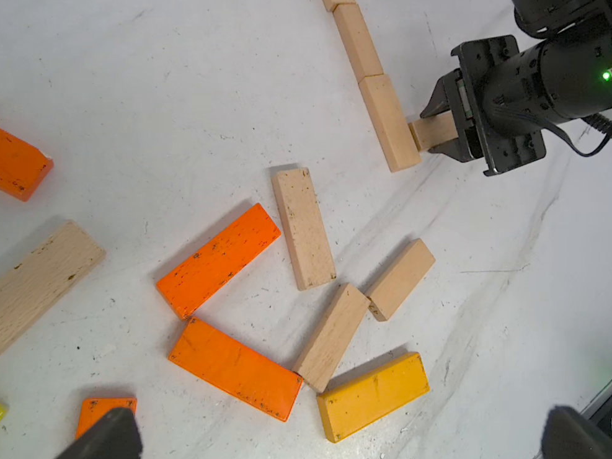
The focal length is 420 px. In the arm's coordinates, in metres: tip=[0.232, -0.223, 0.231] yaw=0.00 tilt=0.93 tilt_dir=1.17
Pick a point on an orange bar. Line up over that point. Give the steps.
Orange bar: at (209, 353)
Spot straight below the gripper: (174, 380)
Error right in the image ≈ 0.017 m
Error up in the image ≈ 0.015 m
Image right, in the arm's axes = (cos(yaw), sin(yaw)) = (cos(0.00), sin(0.00)) = (1.000, 0.000)
Image up, in the arm's axes = (-sin(yaw), cos(yaw)) = (0.000, 1.000)
Move = error right × image right + error up × image up = 0.017 × (1.000, 0.000) + 0.015 × (0.000, 1.000) = (0.017, 0.015) m
Target = tip + move = (0.232, -0.223) + (0.017, 0.015) = (0.249, -0.208) m
Length of the move = √(0.017² + 0.015²) = 0.023 m
Lined up before the move (within 0.02 m)? 0.023 ≥ 0.02, so no
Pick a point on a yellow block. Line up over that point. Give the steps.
Yellow block: at (354, 405)
Spot straight below the gripper: (174, 380)
Error right in the image ≈ 0.125 m
Error up in the image ≈ -0.017 m
Image right, in the arm's axes = (cos(yaw), sin(yaw)) = (cos(0.00), sin(0.00)) = (1.000, 0.000)
Image up, in the arm's axes = (-sin(yaw), cos(yaw)) = (0.000, 1.000)
Move = error right × image right + error up × image up = 0.125 × (1.000, 0.000) + (-0.017) × (0.000, 1.000) = (0.125, -0.017) m
Target = tip + move = (0.232, -0.223) + (0.125, -0.017) = (0.357, -0.240) m
Length of the move = √(0.125² + (-0.017)²) = 0.126 m
Lined up before the move (within 0.02 m)? 0.126 ≥ 0.02, so no
